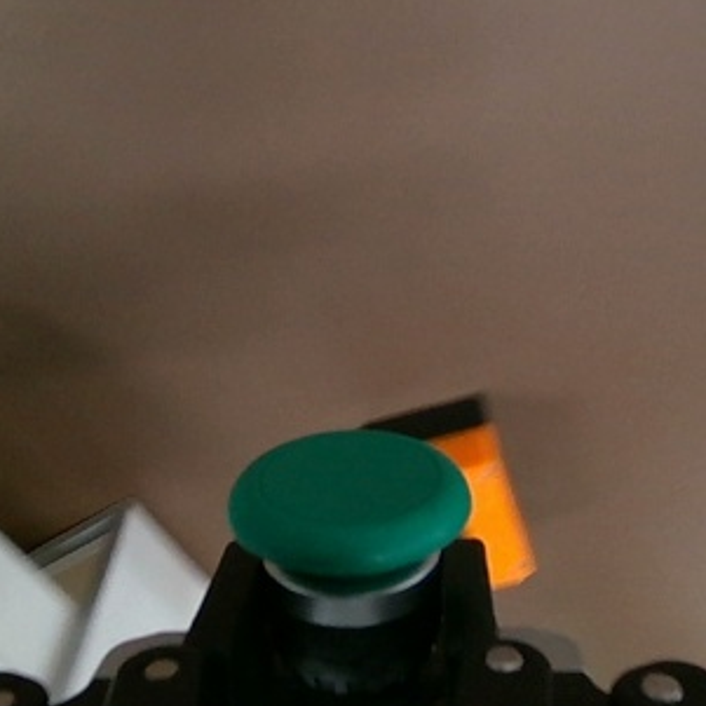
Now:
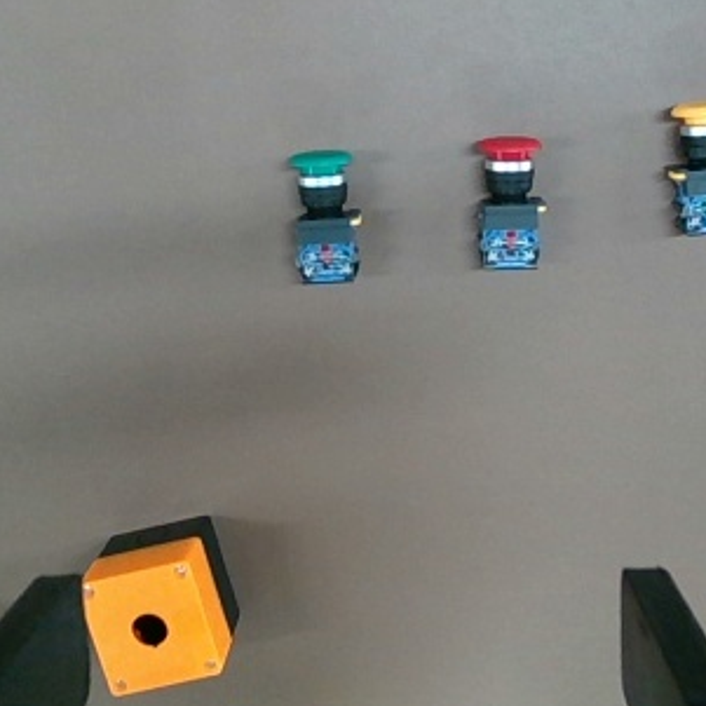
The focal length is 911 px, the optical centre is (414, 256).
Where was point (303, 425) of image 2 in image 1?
[604, 282]
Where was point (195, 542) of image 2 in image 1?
[489, 432]
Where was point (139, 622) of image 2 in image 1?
hidden
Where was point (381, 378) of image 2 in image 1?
out of view
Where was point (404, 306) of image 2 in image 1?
out of view
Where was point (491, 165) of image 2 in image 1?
out of view
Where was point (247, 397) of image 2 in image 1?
[535, 253]
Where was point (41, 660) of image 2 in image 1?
on the gripper
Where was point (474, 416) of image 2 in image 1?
out of view
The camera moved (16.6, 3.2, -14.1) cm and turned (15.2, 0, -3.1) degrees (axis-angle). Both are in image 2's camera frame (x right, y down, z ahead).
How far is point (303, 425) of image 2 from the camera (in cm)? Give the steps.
In image 1: (604, 282)
Lens distortion: small
Corrected for the turn = (604, 282) rotated by (-15.2, 0, 3.1) degrees = (604, 543)
Parallax in x = 604 - 303 = 301 px
Pixels from centre = 604 - 414 = 190 px
Depth = (focal length * move right - pixels from centre * move ahead) / parallax = (911 * 16.6 - 190 * (-14.1)) / 301 = (15122.6 - (-2679)) / 301 = 17801.6 / 301 = 59.1 cm
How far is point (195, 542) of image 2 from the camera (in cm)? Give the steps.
In image 1: (489, 432)
Lens distortion: small
Corrected for the turn = (489, 432) rotated by (-15.2, 0, 3.1) degrees = (479, 707)
Parallax in x = 479 - 195 = 284 px
Pixels from centre = 479 - 414 = 65 px
Depth = (focal length * move right - pixels from centre * move ahead) / parallax = (911 * 16.6 - 65 * (-14.1)) / 284 = (15122.6 - (-916.5)) / 284 = 16039.1 / 284 = 56.5 cm
